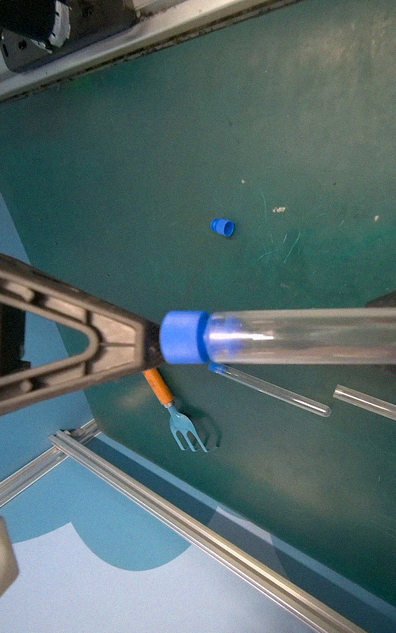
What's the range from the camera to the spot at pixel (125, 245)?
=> Roughly 14.8 inches
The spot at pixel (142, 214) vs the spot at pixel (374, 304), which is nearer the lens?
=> The spot at pixel (374, 304)
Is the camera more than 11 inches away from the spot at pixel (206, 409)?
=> Yes
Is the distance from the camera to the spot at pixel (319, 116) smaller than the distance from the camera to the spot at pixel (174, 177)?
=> Yes
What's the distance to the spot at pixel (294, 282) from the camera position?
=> Roughly 9.8 inches
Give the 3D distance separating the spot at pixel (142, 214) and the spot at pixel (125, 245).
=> Roughly 2.3 inches
